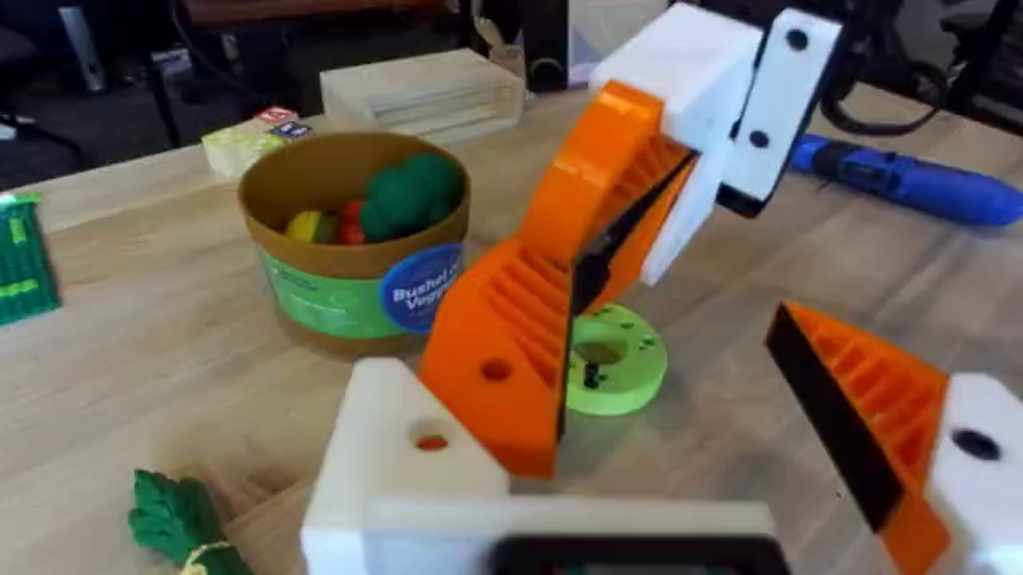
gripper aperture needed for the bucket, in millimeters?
around 118 mm
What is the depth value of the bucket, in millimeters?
around 336 mm
